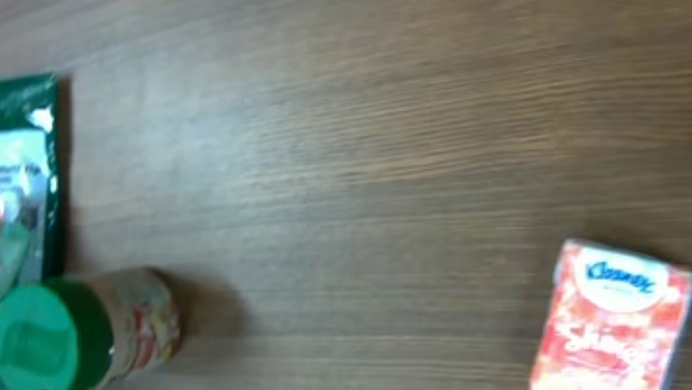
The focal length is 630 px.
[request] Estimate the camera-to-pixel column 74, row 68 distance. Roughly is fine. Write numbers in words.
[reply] Four hundred twenty-eight millimetres
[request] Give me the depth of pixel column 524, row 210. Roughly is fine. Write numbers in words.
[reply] Three hundred eleven millimetres
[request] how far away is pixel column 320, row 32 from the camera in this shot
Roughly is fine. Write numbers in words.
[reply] Three hundred fifty-six millimetres
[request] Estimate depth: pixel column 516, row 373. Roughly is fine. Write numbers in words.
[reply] Three hundred thirteen millimetres
